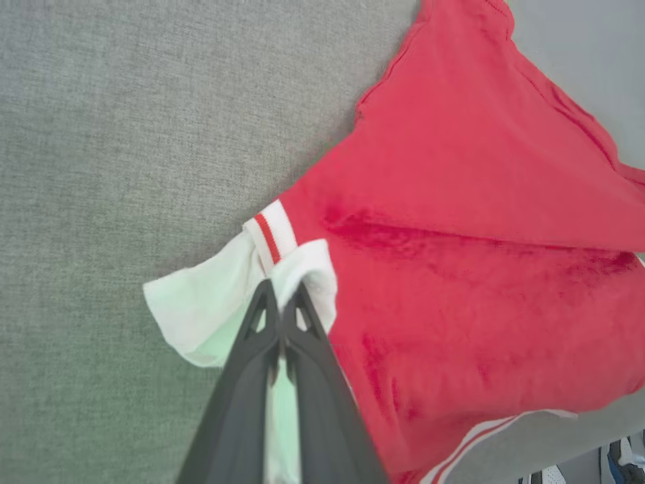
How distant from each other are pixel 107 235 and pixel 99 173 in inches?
0.98

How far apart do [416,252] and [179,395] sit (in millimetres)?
140

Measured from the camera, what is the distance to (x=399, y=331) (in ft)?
0.58

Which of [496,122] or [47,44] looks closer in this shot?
[47,44]

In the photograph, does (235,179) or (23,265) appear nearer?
(23,265)

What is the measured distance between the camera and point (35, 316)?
10.7 cm

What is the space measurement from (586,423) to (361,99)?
0.31m

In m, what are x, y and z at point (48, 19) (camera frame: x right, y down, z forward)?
(-0.112, -0.092, 0.117)

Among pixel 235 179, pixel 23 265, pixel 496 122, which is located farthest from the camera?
pixel 496 122

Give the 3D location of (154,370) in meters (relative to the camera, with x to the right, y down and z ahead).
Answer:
(-0.066, 0.051, 0.125)

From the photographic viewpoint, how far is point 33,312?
0.351 feet

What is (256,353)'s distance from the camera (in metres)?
0.07

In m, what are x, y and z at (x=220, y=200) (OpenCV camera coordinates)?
(-0.044, -0.018, 0.140)

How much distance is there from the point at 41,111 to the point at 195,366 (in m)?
0.12

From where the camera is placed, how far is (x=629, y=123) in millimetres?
352

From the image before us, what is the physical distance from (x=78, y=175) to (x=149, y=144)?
30mm

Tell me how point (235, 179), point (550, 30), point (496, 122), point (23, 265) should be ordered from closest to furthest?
1. point (23, 265)
2. point (235, 179)
3. point (496, 122)
4. point (550, 30)

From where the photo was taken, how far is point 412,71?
0.20 meters

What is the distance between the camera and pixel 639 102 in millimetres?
390

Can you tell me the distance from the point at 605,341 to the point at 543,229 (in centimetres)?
8.8

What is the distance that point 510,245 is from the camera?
22.8 centimetres

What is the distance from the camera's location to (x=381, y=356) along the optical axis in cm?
16.7

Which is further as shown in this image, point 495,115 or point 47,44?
point 495,115
